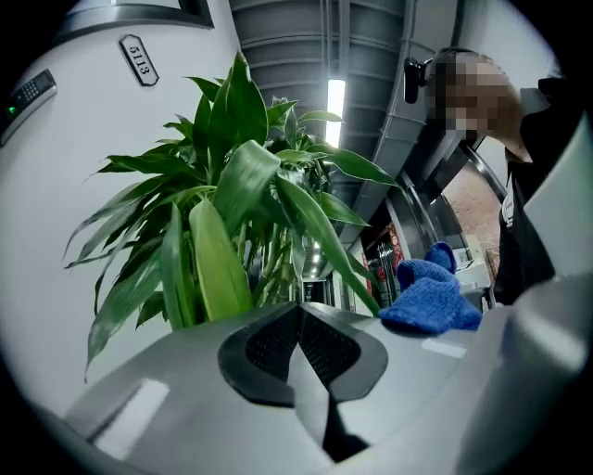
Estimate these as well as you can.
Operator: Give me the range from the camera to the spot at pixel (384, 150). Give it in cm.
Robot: 163.9 cm
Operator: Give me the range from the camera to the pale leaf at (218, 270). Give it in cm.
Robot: 8.2 cm
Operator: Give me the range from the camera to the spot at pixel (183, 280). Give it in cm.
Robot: 8.8 cm
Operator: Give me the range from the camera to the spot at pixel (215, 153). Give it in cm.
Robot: 23.2 cm
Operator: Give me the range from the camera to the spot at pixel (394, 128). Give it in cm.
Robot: 131.3 cm
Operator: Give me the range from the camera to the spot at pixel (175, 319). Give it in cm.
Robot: 7.6 cm
